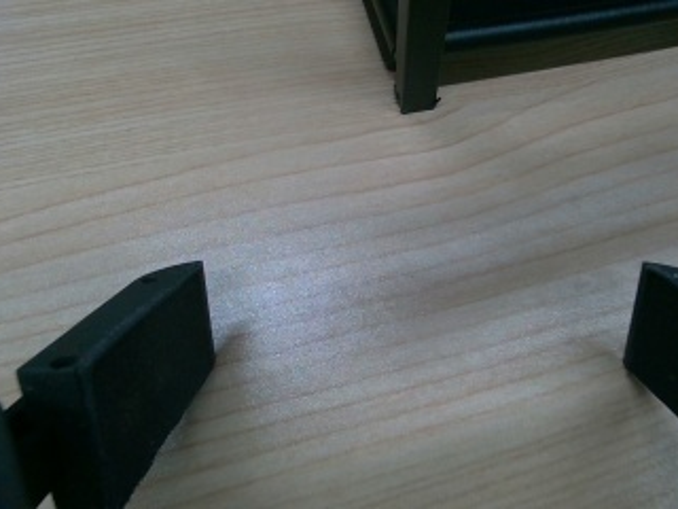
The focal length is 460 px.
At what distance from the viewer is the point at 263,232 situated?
9.0cm

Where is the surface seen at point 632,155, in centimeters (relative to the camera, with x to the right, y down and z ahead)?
(6.2, -2.1, 9.3)

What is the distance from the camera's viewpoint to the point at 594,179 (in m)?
0.09

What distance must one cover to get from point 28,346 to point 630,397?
0.10 m

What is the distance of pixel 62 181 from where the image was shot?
0.10 m

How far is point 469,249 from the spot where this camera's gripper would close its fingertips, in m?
0.03

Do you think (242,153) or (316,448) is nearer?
(316,448)

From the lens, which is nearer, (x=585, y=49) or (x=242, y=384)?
(x=242, y=384)

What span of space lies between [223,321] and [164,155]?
1.56 inches

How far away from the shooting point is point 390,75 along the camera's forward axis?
0.10 metres

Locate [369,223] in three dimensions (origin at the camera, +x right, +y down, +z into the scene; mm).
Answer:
(6, -6, 90)

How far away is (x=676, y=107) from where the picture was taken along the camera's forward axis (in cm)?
9.7

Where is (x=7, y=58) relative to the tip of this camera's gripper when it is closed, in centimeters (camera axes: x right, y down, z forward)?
(-9.6, -5.4, 0.1)

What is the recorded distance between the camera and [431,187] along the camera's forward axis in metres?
0.09

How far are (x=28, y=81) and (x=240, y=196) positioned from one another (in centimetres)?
6.1

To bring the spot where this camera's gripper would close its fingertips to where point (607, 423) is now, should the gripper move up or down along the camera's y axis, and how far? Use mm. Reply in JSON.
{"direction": "down", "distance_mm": 20}

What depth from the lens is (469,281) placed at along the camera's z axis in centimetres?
8.3

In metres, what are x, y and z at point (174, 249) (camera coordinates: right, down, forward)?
(-0.031, -0.001, 0.090)

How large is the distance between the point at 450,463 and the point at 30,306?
0.08 metres

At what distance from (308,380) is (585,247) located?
0.188ft

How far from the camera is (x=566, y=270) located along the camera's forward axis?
83 mm

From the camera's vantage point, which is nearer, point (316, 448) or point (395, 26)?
point (316, 448)

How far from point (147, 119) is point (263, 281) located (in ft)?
0.16

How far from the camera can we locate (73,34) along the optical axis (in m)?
0.12

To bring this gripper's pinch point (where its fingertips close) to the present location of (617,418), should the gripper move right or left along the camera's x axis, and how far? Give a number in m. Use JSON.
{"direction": "right", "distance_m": 0.028}
